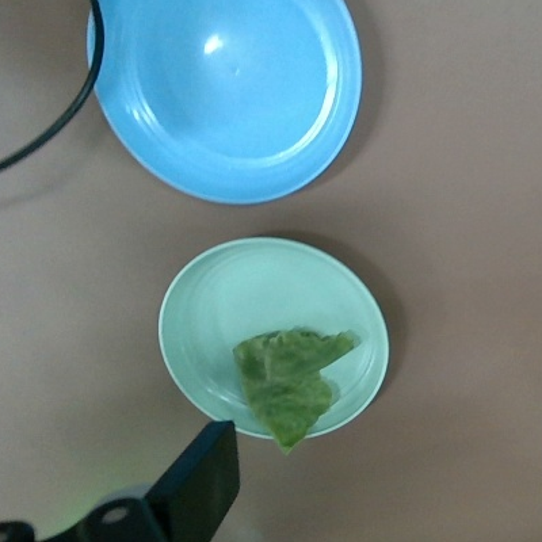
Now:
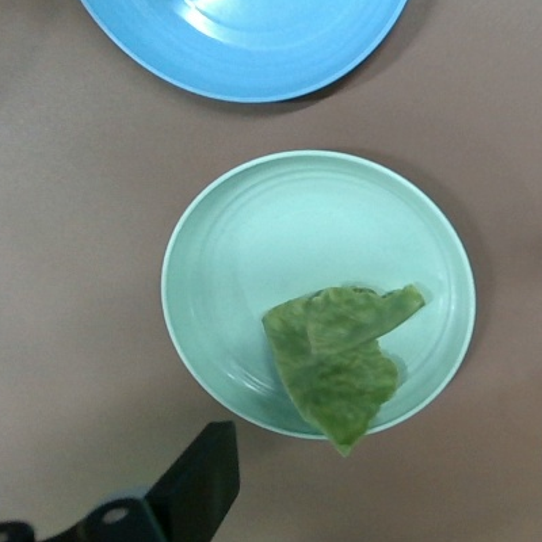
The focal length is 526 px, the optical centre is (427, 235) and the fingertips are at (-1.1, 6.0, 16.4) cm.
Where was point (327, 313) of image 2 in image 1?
[280, 351]
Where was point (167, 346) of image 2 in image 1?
[159, 359]
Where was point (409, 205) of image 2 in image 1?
[345, 276]
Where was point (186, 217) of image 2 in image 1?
[179, 281]
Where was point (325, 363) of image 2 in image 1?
[278, 385]
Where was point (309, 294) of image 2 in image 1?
[269, 334]
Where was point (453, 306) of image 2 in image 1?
[375, 348]
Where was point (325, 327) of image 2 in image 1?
[278, 360]
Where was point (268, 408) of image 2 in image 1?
[234, 413]
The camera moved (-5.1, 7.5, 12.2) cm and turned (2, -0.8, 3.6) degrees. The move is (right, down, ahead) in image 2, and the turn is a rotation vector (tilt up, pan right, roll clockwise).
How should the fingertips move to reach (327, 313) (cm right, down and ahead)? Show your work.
Match in image 1: (280, 351)
Lens distortion: small
With the camera's turn undone = (280, 351) rotated by (-2, 0.8, -3.6) degrees = (295, 379)
Parallax in y = 379 − 313 = 66 px
Pixels from centre = 379 − 235 = 144 px
Depth = (focal length × move down − pixels from centre × move ahead) ÷ parallax = (526 × 7.5 − 144 × 12.2) ÷ 66 = (3945 − 1756.8) ÷ 66 = 2188.2 ÷ 66 = 33.2 cm
Right of the camera = (x − centre x) × depth ÷ focal length = (327 − 427) × 33.2 ÷ 526 = -6.3 cm
Down from the camera = (y − centre y) × depth ÷ focal length = (313 − 235) × 33.2 ÷ 526 = 4.9 cm
Offset = (right, down, depth) − fingertips = (-6.3, 4.9, 33.2) − (-1.1, 6.0, 16.4) = (-5.2, -1.1, 16.8) cm
Between the fingers? no
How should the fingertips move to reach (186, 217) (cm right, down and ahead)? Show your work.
Match in image 1: (179, 281)
Lens distortion: small
With the camera's turn undone = (179, 281) rotated by (-2, 0.8, -3.6) degrees = (191, 314)
Parallax in y = 314 − 217 = 97 px
Pixels from centre = 314 − 235 = 79 px
Depth = (focal length × move down − pixels from centre × move ahead) ÷ parallax = (526 × 7.5 − 79 × 12.2) ÷ 97 = (3945 − 963.8) ÷ 97 = 2981.2 ÷ 97 = 30.7 cm
Right of the camera = (x − centre x) × depth ÷ focal length = (186 − 427) × 30.7 ÷ 526 = -14.1 cm
Down from the camera = (y − centre y) × depth ÷ focal length = (217 − 235) × 30.7 ÷ 526 = -1.1 cm
Offset = (right, down, depth) − fingertips = (-14.1, -1.1, 30.7) − (-1.1, 6.0, 16.4) = (-13.0, -7.1, 14.3) cm
Between the fingers? no
